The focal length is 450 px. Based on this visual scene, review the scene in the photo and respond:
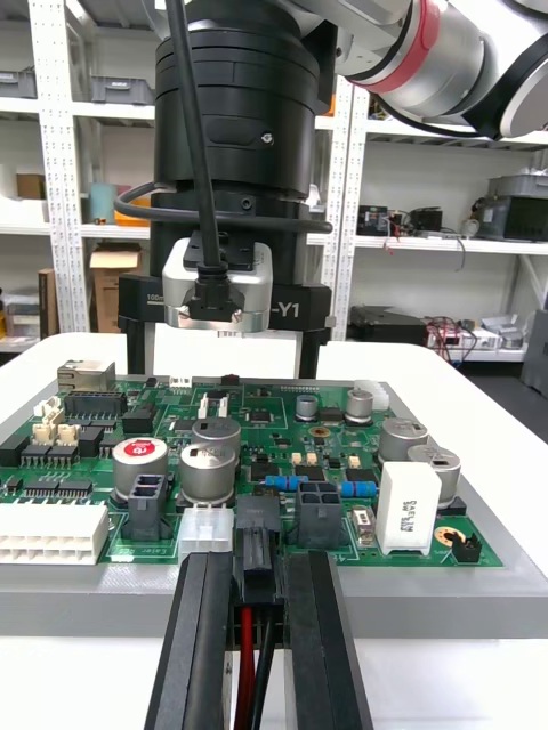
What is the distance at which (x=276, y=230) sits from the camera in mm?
218

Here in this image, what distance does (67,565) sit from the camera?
129 mm

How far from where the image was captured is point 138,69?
267.3cm

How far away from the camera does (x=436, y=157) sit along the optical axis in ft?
9.772

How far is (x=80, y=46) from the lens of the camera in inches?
93.30

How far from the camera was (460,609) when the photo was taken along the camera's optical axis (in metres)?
0.125

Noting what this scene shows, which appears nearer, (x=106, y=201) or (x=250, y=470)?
(x=250, y=470)

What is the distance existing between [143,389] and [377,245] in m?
2.390

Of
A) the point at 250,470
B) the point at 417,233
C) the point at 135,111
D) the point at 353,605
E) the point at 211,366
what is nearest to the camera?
the point at 353,605

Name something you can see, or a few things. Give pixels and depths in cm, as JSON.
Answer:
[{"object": "white block", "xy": [409, 503], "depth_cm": 13.9}]

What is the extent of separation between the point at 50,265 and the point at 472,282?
2.698 metres

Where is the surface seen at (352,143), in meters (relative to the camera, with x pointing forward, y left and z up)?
(2.127, -0.391, 1.054)

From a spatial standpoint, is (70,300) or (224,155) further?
(70,300)

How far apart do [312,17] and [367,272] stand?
272.7 cm

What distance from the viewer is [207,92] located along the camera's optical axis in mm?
215

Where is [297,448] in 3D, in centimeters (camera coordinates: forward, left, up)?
(20.6, -1.2, -3.9)

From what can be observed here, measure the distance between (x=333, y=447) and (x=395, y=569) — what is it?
7.9 centimetres

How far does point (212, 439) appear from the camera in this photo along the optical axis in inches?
6.74
